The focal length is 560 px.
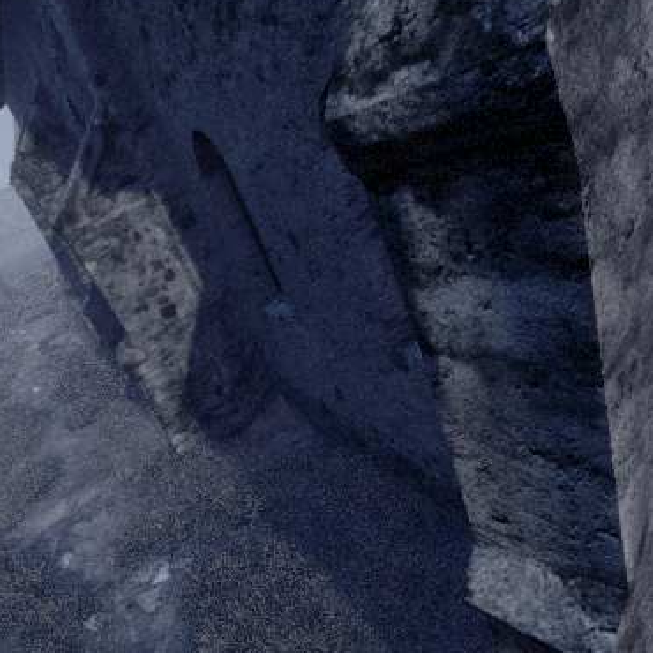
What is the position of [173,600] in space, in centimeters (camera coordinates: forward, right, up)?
(591, -172, -310)

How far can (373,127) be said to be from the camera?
5.54ft

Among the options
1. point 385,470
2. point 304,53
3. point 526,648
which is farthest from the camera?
point 385,470

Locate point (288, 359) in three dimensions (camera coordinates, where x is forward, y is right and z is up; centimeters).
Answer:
(733, -51, -47)

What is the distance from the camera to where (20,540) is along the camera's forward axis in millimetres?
8343

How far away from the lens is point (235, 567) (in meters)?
5.46

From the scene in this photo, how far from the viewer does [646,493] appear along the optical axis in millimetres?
1974

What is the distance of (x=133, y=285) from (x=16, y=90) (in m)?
9.33

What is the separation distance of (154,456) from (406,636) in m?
5.39

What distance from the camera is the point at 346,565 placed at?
489 centimetres

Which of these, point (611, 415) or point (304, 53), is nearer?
point (611, 415)

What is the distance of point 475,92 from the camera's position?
1.45 meters

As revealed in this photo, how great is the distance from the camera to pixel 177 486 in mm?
7774

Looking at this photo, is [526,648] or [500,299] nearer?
[500,299]

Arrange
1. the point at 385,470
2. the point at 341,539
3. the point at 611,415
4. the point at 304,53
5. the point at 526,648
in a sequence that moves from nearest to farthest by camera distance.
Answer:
the point at 611,415 < the point at 526,648 < the point at 304,53 < the point at 341,539 < the point at 385,470

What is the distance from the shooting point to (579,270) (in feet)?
5.10

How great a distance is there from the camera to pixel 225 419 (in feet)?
27.5

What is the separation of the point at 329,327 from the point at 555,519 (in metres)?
3.74

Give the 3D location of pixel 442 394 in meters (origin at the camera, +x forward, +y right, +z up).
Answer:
(2.10, 0.42, -0.26)

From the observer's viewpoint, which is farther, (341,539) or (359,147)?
(341,539)

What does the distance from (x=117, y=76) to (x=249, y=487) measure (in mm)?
5172

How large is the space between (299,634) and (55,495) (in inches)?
258

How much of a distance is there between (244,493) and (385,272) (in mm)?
3830
